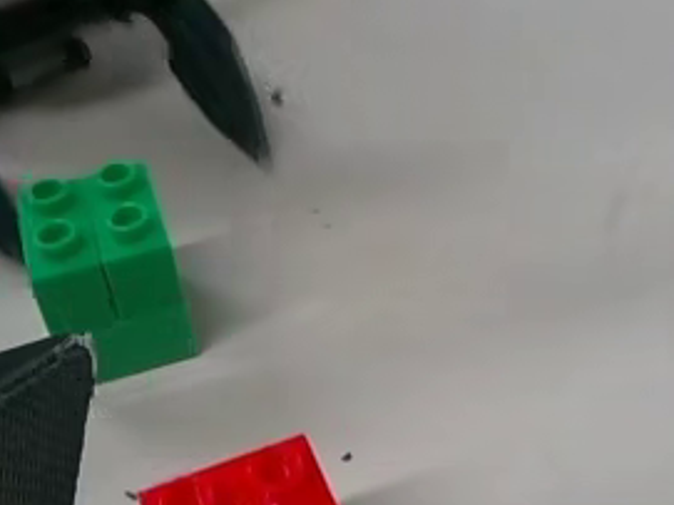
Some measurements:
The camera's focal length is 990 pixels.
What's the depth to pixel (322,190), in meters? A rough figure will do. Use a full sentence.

The depth of pixel (322,190) is 0.26 meters.

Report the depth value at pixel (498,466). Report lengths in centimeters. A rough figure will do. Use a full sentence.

Pixel (498,466) appears at a camera distance of 20 centimeters.

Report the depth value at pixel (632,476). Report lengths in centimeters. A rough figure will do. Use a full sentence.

In this image, the depth of pixel (632,476) is roughly 20 centimeters.

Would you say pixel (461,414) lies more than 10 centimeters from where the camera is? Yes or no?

Yes.

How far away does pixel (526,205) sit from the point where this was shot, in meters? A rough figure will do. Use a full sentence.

Pixel (526,205) sits 0.26 meters from the camera.

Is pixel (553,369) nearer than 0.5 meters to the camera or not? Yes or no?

Yes.

